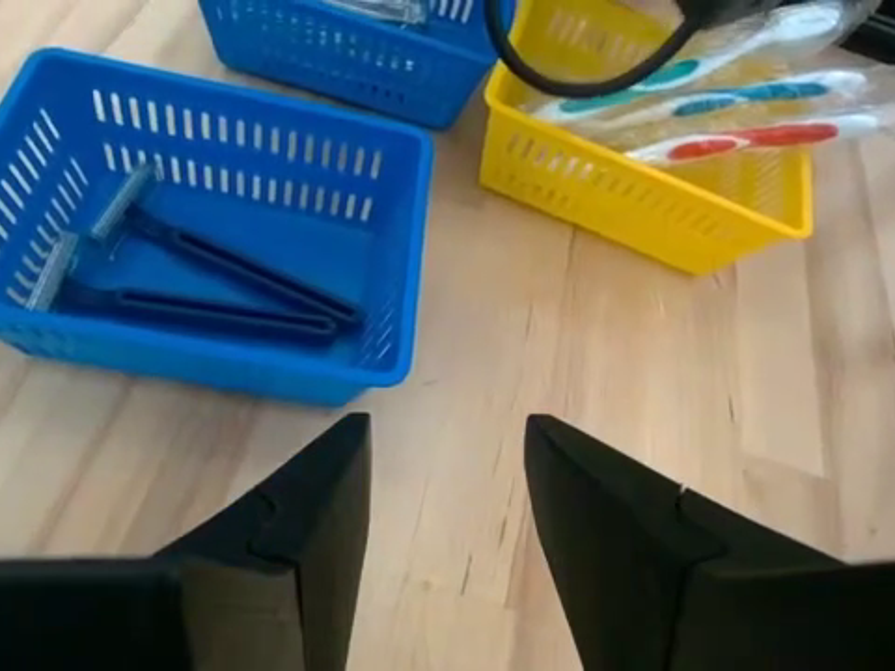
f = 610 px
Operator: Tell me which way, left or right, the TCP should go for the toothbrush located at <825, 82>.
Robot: right
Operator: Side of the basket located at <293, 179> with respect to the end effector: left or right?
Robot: left
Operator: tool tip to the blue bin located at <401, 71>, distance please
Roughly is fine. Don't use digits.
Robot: twenty-three centimetres
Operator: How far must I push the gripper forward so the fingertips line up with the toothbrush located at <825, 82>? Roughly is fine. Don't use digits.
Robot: twenty-one centimetres
